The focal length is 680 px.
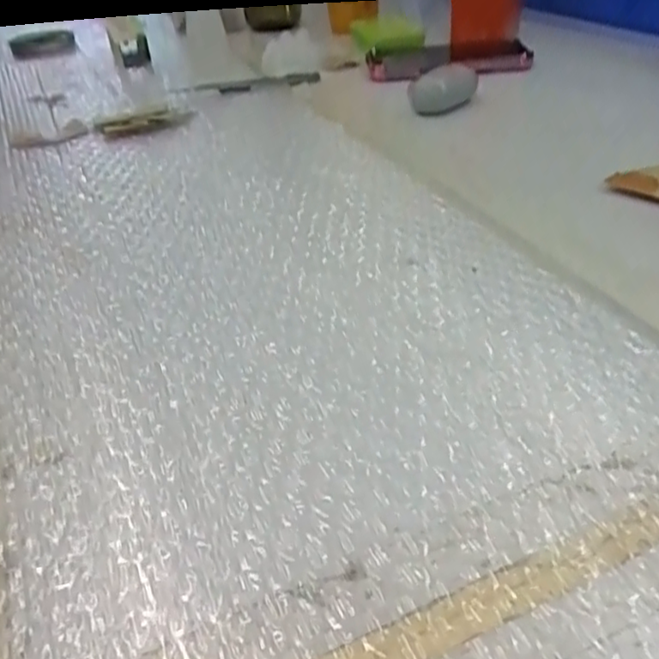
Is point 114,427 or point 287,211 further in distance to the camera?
point 287,211

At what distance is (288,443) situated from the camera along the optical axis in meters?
0.251

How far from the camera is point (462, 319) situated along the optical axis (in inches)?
12.10

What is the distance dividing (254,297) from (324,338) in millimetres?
52

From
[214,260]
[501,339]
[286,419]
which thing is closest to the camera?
[286,419]

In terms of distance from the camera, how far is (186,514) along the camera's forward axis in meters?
0.230

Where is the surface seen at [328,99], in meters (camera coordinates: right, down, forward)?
(-0.001, -0.218, 0.638)

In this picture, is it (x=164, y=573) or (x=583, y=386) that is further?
(x=583, y=386)

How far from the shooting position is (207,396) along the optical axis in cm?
27.5

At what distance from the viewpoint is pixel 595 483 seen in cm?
23.0

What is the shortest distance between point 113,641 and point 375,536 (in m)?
0.083

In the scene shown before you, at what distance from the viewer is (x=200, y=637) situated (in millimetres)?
193

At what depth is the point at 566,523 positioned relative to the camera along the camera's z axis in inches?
8.51

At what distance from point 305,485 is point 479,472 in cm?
6.1

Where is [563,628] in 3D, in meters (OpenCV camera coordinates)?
(0.065, 0.083, 0.189)

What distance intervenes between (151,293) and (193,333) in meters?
0.046

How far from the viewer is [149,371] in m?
0.293

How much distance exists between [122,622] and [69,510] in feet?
0.164

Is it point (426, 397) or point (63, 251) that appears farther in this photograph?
point (63, 251)

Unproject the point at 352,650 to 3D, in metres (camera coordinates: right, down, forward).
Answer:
(0.006, 0.090, 0.189)

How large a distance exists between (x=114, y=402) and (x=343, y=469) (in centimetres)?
10.2

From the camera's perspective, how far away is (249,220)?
0.396m

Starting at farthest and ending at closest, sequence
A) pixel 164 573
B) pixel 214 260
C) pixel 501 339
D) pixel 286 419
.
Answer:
pixel 214 260 → pixel 501 339 → pixel 286 419 → pixel 164 573
